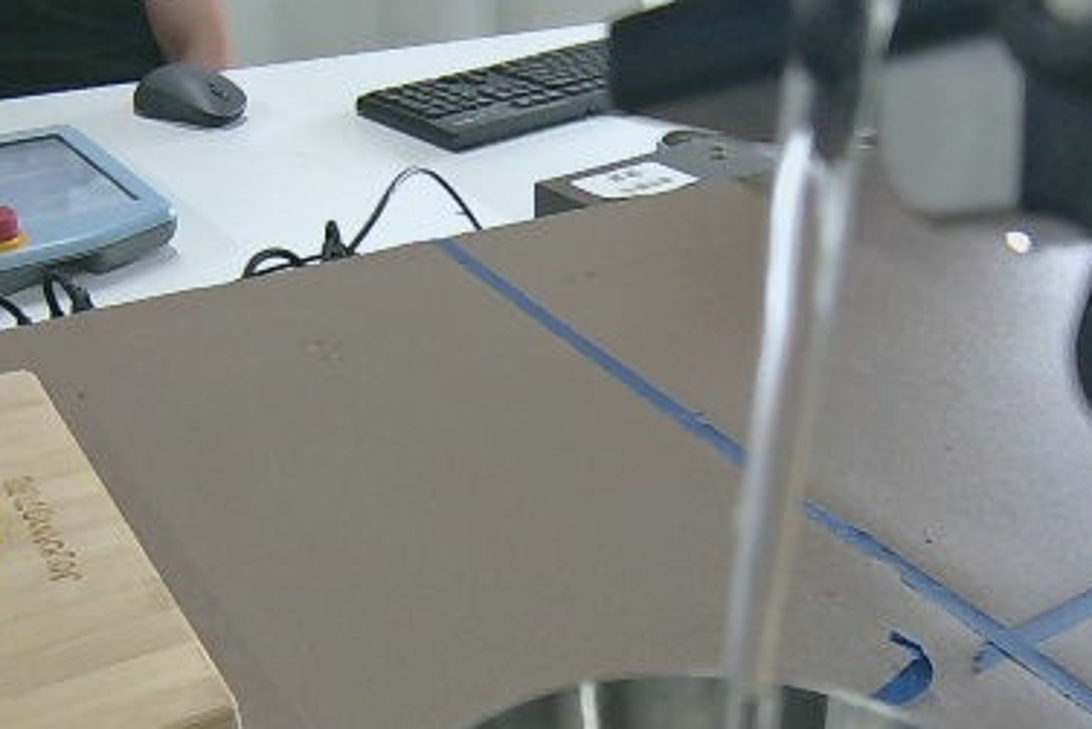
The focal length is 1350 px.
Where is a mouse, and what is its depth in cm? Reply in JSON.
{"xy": [178, 91], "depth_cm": 118.3}
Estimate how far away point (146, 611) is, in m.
0.422
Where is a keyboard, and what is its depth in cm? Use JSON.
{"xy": [480, 106], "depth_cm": 120.9}
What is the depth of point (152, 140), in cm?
114.5
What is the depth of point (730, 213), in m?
0.783
